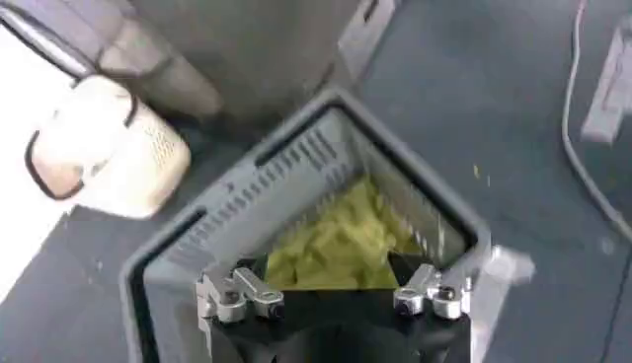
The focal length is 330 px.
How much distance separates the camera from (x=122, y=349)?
546mm

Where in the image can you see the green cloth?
(341, 242)
